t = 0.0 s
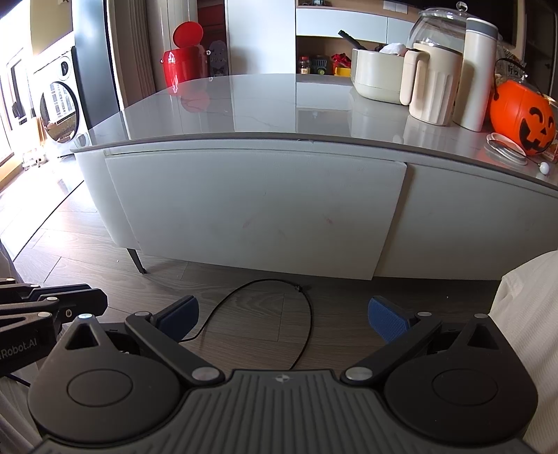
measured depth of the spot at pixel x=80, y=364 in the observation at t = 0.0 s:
4.7 centimetres
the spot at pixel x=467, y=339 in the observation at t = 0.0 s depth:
6.3 centimetres
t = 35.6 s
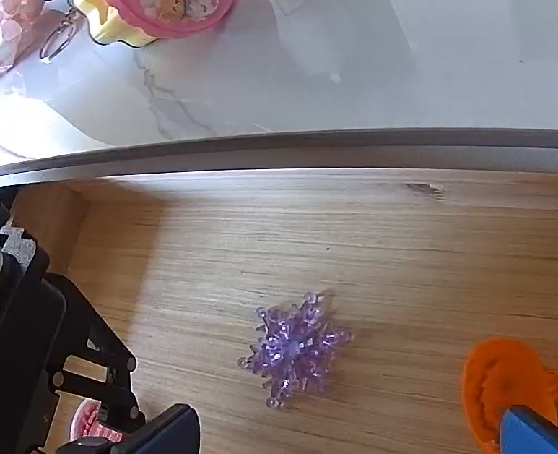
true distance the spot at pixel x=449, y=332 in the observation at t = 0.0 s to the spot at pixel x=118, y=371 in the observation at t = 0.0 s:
10.5 centimetres
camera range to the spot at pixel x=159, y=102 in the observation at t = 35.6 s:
28.2 centimetres
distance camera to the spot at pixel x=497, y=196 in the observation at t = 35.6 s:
28.3 centimetres
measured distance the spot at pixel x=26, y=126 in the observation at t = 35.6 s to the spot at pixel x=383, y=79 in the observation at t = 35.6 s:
25.8 centimetres
